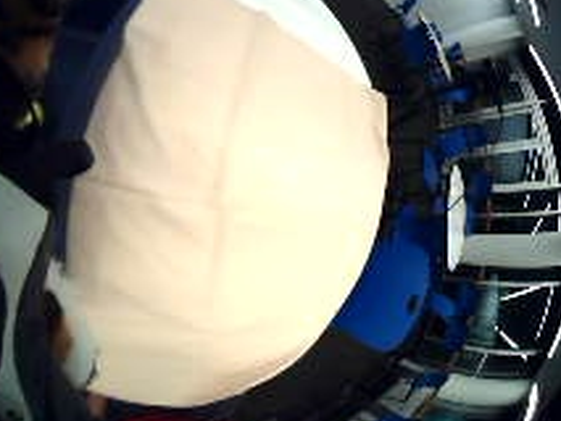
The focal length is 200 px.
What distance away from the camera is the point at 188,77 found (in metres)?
0.25

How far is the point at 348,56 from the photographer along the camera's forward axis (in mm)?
459

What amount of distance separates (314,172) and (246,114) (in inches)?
7.15

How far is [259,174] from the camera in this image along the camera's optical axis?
1.114 ft

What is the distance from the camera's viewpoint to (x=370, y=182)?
1.741 feet

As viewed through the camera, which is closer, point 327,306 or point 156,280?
point 156,280

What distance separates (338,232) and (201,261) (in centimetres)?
31.2

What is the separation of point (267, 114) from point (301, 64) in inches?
6.63

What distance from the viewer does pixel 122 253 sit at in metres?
0.22

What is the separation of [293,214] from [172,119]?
0.882ft

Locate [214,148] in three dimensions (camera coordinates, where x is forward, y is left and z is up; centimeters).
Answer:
(28.8, 10.1, 9.6)

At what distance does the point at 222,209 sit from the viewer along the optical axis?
12.16 inches

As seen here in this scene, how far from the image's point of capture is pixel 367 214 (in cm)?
52.8

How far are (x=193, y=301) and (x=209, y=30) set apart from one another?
1.548 feet

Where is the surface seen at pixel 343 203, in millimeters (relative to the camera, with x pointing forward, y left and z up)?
(466, -151, 15)

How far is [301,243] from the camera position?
402mm

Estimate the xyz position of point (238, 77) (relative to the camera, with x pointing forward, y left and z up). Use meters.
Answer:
(0.296, 0.070, 0.232)

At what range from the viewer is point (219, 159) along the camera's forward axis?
0.30 metres

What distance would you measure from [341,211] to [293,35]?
0.43 m

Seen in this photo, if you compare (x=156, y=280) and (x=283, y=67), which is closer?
(x=156, y=280)

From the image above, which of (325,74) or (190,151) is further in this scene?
(325,74)
